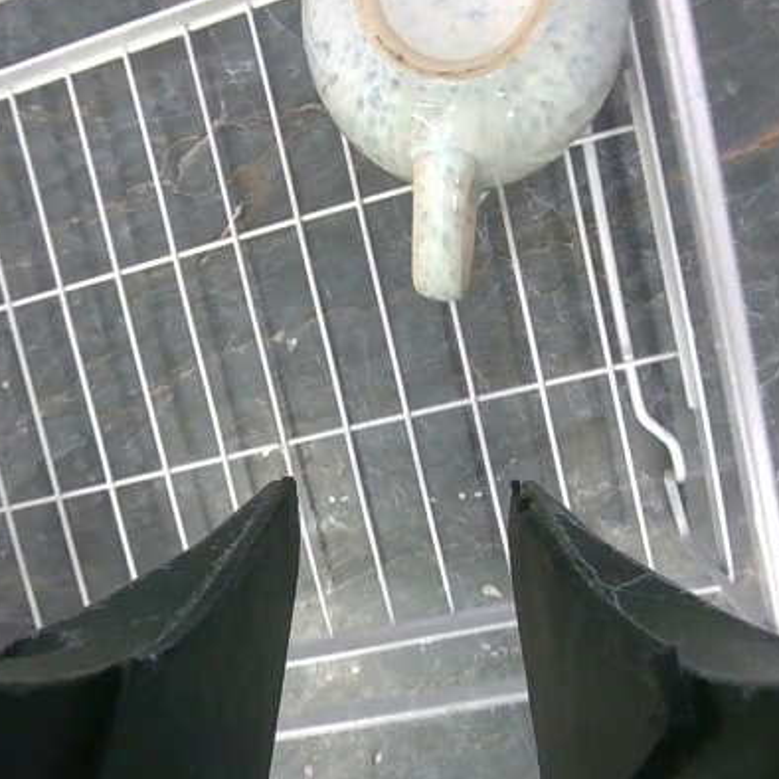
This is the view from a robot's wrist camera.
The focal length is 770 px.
Where would you grab the rack at <78, 337>, its right or left side, to pull it out toward the nearest side edge of the image?
Answer: Left.
Is the claim 'the rack at <78, 337> is not on the left side of the photo' correct?
Answer: No.
